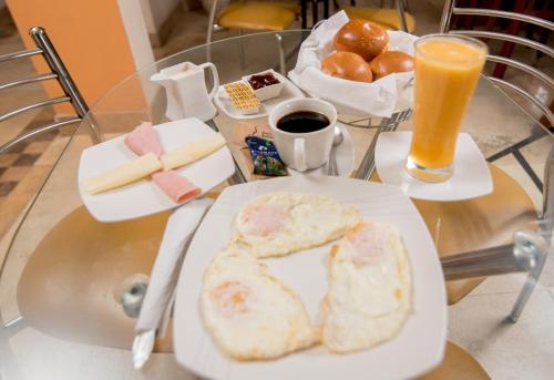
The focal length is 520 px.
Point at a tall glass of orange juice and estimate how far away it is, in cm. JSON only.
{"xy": [441, 101], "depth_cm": 53.9}
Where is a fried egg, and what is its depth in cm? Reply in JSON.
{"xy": [366, 288], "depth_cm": 46.0}
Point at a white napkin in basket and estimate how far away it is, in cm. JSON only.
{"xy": [351, 90], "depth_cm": 65.8}
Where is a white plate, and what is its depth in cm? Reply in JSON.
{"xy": [146, 188], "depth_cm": 56.5}
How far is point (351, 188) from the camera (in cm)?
53.5
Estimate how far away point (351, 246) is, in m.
0.487
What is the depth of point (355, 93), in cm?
65.8
